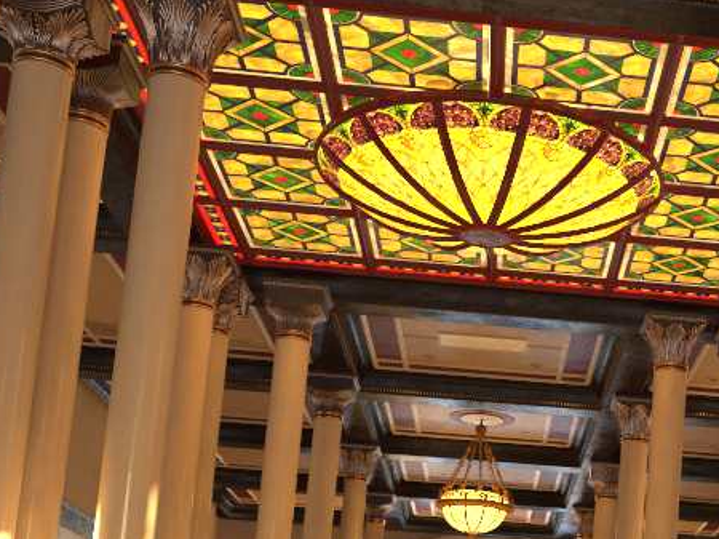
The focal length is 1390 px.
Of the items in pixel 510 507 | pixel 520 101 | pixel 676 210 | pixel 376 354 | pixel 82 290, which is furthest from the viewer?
pixel 510 507

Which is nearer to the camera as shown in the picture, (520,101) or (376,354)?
(520,101)

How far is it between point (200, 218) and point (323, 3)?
4519 millimetres

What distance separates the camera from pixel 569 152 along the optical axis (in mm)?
11244

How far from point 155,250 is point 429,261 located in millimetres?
5890

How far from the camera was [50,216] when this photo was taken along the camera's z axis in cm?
943

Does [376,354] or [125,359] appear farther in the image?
[376,354]

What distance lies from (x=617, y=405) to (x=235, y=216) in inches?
239

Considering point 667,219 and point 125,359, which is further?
point 667,219

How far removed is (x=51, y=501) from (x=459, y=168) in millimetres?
4054

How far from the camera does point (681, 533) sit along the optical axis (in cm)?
2886

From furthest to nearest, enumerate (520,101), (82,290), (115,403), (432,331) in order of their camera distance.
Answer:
(432,331) → (520,101) → (82,290) → (115,403)

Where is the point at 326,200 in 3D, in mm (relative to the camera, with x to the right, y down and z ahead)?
(-293, -602, 13522)

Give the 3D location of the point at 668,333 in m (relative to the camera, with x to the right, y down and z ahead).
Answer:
(3.18, 0.60, 14.45)

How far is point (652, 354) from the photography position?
14653 mm

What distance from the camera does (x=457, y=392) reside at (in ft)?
61.6

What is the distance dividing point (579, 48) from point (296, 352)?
5545 mm

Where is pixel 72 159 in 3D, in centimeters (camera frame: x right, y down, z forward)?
(-190, -68, 1031)

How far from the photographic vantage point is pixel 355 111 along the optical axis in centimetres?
1149

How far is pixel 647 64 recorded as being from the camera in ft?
33.9

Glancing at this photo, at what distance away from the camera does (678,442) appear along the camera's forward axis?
14153 mm

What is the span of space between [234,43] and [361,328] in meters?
7.55

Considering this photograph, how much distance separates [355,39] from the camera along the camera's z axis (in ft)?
34.8
